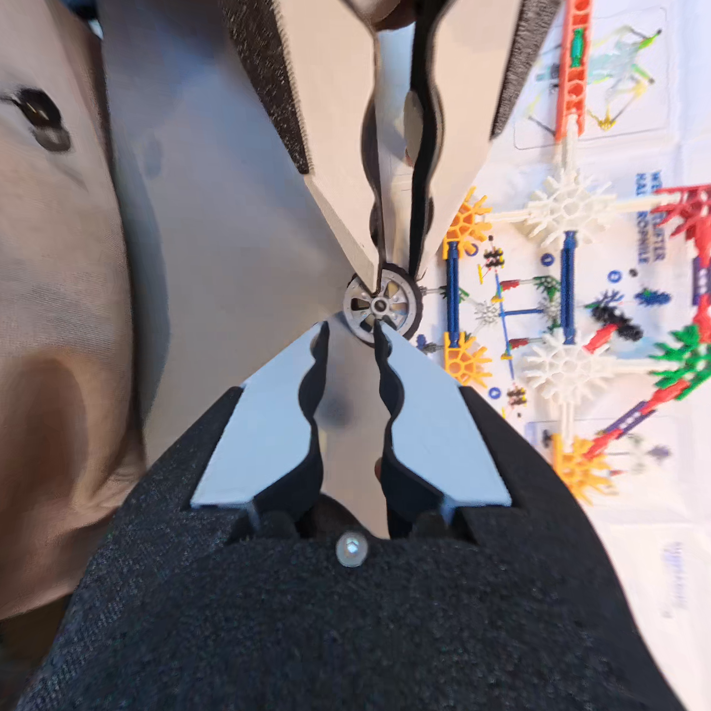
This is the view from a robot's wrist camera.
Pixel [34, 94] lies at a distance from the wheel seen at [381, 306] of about 17.8 cm.
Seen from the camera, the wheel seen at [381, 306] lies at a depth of 16.0 cm.
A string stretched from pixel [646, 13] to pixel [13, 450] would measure 35.0 cm.
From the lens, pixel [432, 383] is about 9.6 cm away.
